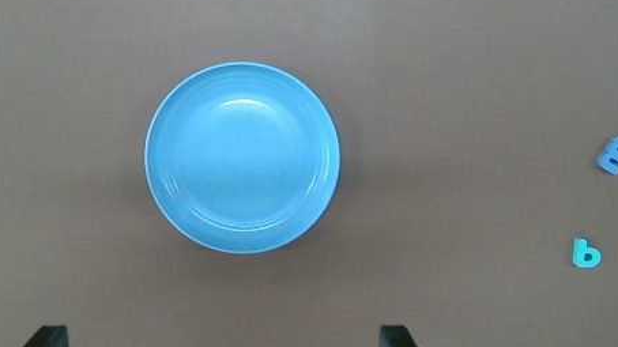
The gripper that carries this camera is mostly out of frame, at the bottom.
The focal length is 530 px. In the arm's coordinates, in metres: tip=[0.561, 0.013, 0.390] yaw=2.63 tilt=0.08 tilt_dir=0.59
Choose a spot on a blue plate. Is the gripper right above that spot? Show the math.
Blue plate: pixel (241, 142)
Where the gripper would land: (262, 137)
Offset right in the image ≈ -0.023 m
Offset up in the image ≈ -0.005 m
Image right, in the arm's axes = (cos(yaw), sin(yaw)) = (cos(2.63), sin(2.63)) = (-0.872, 0.490)
Image up, in the arm's axes = (-sin(yaw), cos(yaw)) = (-0.490, -0.872)
Move = offset right × image right + offset up × image up = -0.023 × (-0.872, 0.490) + (-0.005) × (-0.490, -0.872) = (0.023, -0.007) m
Goal = tip + move = (0.561, 0.013) + (0.023, -0.007) = (0.584, 0.006) m
Distance to move = √(0.023² + (-0.007)²) = 0.024 m
Lined up (within 0.02 m)? 0.024 ≥ 0.02, so no
